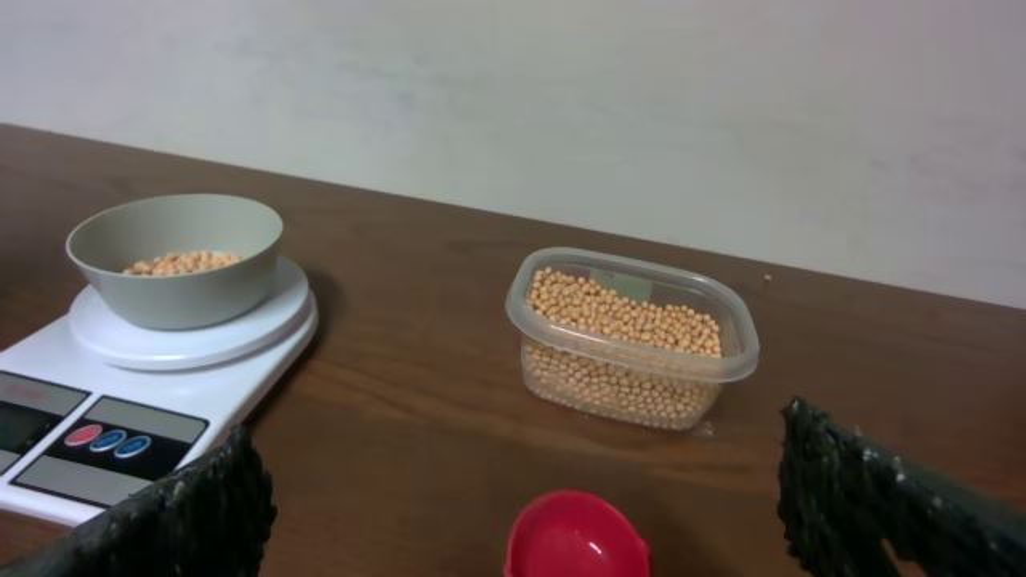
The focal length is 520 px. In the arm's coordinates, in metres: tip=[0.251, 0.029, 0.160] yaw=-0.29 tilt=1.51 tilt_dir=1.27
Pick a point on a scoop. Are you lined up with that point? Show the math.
Scoop: pixel (574, 539)
Going straight down, the gripper lands: below the image
Gap right in the image ≈ 0.051 m
Gap up in the image ≈ 0.098 m
Image right, in the arm's axes = (cos(yaw), sin(yaw)) = (cos(-0.29), sin(-0.29)) = (0.958, -0.286)
Image up, in the arm's axes = (-sin(yaw), cos(yaw)) = (0.286, 0.958)
Move = gap right × image right + gap up × image up = 0.051 × (0.958, -0.286) + 0.098 × (0.286, 0.958) = (0.077, 0.079) m
Goal = tip + move = (0.251, 0.029) + (0.077, 0.079) = (0.328, 0.108) m
Length of the move = √(0.077² + 0.079²) = 0.110 m
Lined up (within 0.02 m)? 0.110 ≥ 0.02, so no
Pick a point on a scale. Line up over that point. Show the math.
Scale: pixel (125, 395)
Going straight down, the gripper lands: below the image
Gap right in the image ≈ -0.199 m
Gap up in the image ≈ 0.157 m
Image right, in the arm's axes = (cos(yaw), sin(yaw)) = (cos(-0.29), sin(-0.29)) = (0.958, -0.286)
Image up, in the arm's axes = (-sin(yaw), cos(yaw)) = (0.286, 0.958)
Move = gap right × image right + gap up × image up = -0.199 × (0.958, -0.286) + 0.157 × (0.286, 0.958) = (-0.146, 0.207) m
Goal = tip + move = (0.251, 0.029) + (-0.146, 0.207) = (0.105, 0.236) m
Length of the move = √((-0.146)² + 0.207²) = 0.253 m
Lined up already (within 0.02 m)? 0.253 ≥ 0.02, so no
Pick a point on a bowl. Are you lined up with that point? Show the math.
Bowl: pixel (183, 223)
Going straight down, the gripper lands: below the image
Gap right in the image ≈ -0.227 m
Gap up in the image ≈ 0.281 m
Image right, in the arm's axes = (cos(yaw), sin(yaw)) = (cos(-0.29), sin(-0.29)) = (0.958, -0.286)
Image up, in the arm's axes = (-sin(yaw), cos(yaw)) = (0.286, 0.958)
Move = gap right × image right + gap up × image up = -0.227 × (0.958, -0.286) + 0.281 × (0.286, 0.958) = (-0.137, 0.334) m
Goal = tip + move = (0.251, 0.029) + (-0.137, 0.334) = (0.114, 0.363) m
Length of the move = √((-0.137)² + 0.334²) = 0.361 m
Lined up (within 0.02 m)? 0.361 ≥ 0.02, so no
